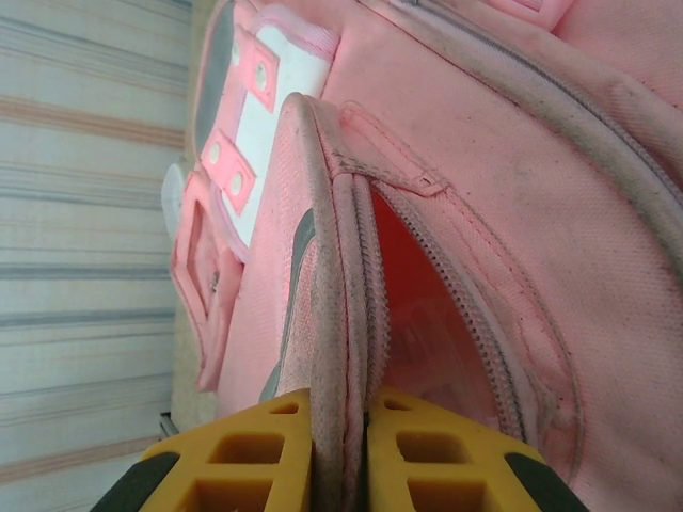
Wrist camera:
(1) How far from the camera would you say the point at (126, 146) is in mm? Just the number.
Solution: 656
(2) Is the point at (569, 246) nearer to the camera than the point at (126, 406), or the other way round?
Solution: point at (569, 246)
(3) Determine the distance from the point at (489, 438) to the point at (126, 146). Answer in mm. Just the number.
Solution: 716
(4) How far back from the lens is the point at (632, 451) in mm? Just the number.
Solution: 89
